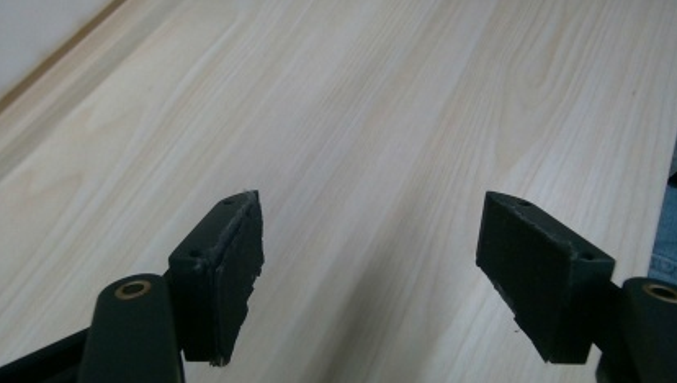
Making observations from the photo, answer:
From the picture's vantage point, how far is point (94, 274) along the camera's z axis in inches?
5.69

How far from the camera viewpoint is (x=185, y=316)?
65 mm

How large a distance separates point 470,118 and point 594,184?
0.06 m

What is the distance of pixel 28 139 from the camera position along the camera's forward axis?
0.17 meters

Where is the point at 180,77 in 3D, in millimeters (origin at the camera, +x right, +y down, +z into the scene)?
(-81, -58, 182)

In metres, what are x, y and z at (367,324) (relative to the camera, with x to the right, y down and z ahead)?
(0.011, 0.052, 0.138)

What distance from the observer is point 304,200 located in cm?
15.7

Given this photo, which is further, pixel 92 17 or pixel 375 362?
pixel 92 17

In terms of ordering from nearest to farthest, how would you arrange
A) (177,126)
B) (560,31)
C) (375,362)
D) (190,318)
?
(190,318) → (375,362) → (177,126) → (560,31)

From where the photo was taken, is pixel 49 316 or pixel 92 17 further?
pixel 92 17

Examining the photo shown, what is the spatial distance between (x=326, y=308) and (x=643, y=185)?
0.15 metres

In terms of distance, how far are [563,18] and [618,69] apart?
4.1 centimetres

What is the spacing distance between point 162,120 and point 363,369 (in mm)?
144

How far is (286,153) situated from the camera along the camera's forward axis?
0.17 m

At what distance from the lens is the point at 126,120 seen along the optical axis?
0.17 m

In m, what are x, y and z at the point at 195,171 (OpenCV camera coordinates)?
(-0.065, -0.009, 0.162)

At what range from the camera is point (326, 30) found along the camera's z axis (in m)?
0.19

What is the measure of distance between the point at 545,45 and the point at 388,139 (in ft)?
0.35

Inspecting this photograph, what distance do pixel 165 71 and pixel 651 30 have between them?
263 millimetres

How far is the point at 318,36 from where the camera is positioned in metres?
0.19

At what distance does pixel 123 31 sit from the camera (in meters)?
0.19

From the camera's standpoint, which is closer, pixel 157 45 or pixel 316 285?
pixel 316 285

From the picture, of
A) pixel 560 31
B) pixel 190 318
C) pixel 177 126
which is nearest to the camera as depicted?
pixel 190 318
